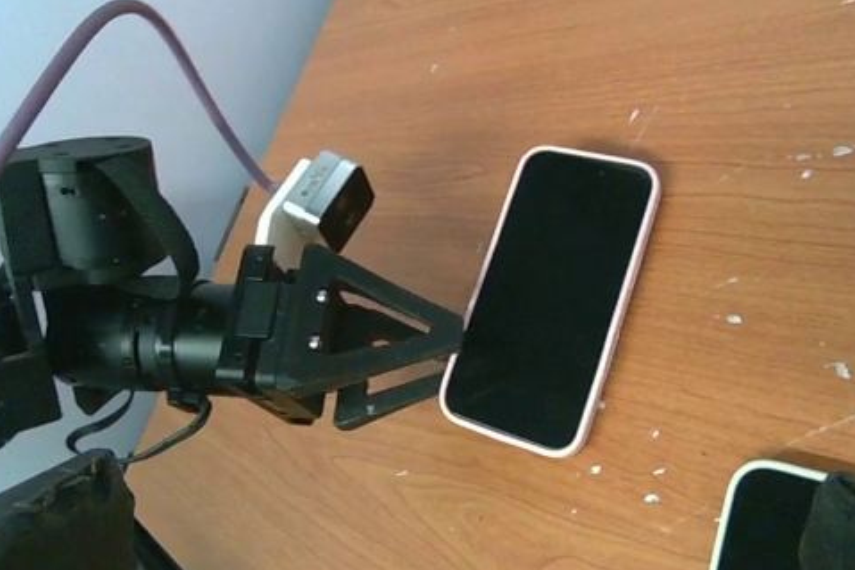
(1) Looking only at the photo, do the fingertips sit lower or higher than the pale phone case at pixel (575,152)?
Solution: lower
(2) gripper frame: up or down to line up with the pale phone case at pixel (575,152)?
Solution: down
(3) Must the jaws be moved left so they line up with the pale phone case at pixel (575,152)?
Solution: no
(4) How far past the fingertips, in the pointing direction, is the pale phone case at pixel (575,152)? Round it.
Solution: 29 centimetres
